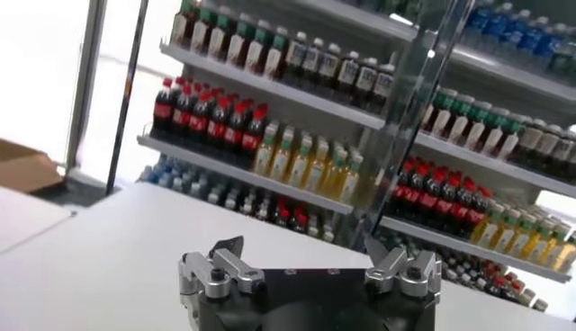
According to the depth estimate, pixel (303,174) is 1.15 meters from the camera.
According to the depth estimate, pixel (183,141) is 1.12 meters from the camera.
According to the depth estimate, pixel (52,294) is 0.31 meters from the camera.
